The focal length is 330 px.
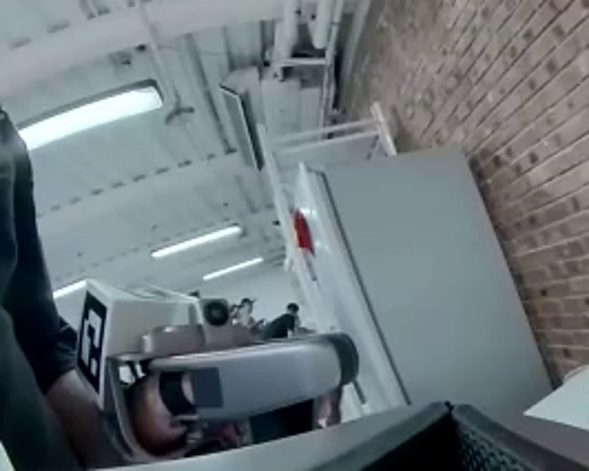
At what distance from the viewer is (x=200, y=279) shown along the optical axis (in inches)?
166.18

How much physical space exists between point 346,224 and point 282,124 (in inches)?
76.63

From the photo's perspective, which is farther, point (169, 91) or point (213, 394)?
point (169, 91)

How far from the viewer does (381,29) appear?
1.55 meters

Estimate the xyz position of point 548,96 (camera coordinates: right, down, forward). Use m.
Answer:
(0.617, -0.385, 0.655)

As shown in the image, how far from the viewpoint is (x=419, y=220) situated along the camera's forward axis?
962mm

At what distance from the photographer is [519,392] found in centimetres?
82.9

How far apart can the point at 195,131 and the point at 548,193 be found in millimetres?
2957

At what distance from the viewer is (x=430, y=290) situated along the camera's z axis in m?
0.91

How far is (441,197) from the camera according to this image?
0.98 m

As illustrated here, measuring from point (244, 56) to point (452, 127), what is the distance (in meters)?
1.76

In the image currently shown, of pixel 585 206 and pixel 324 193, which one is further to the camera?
pixel 324 193

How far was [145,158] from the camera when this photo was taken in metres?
3.30

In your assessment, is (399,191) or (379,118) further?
(379,118)

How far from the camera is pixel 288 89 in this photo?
231.0cm

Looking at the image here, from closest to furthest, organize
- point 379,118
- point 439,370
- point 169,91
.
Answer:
point 439,370, point 379,118, point 169,91

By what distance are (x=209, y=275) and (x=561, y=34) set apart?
4.12 metres

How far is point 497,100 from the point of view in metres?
0.86

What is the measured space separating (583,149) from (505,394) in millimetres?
783

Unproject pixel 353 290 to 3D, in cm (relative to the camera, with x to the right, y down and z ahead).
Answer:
(15.1, 14.9, 90.1)

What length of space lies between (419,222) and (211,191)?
328.6 centimetres

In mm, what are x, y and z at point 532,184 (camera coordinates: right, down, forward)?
(678, -161, 803)

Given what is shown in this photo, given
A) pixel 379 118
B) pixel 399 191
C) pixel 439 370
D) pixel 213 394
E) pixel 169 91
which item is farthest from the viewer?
pixel 169 91
